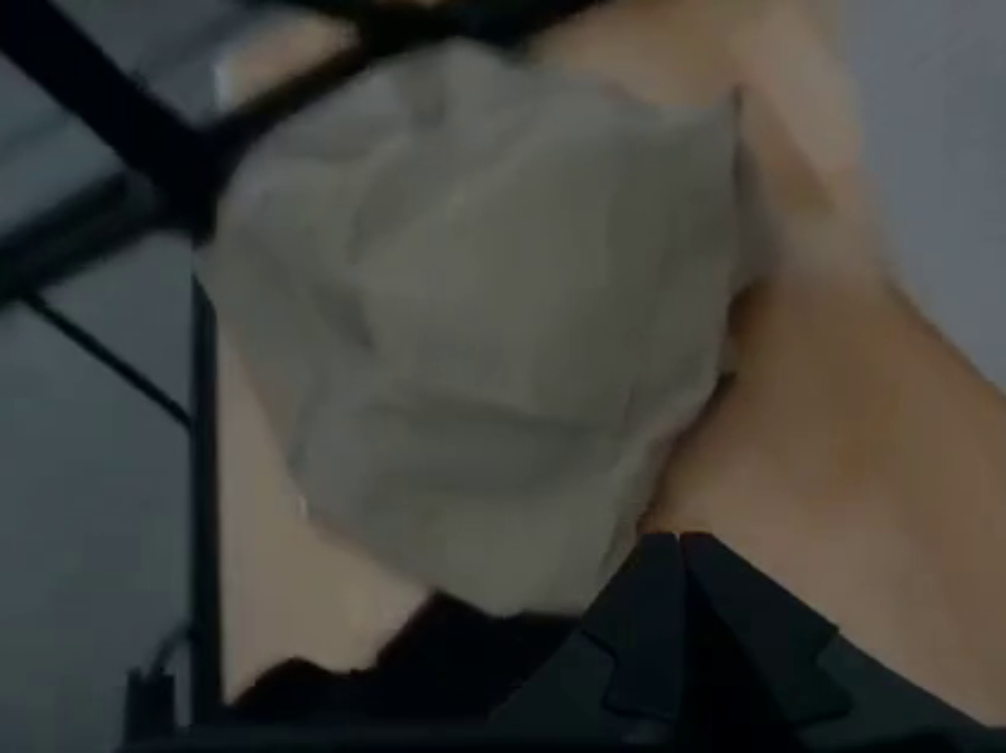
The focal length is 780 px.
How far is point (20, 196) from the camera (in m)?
2.248
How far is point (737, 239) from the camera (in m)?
0.332
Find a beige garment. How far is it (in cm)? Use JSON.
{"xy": [485, 253], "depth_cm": 30.8}
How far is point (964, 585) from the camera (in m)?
0.299
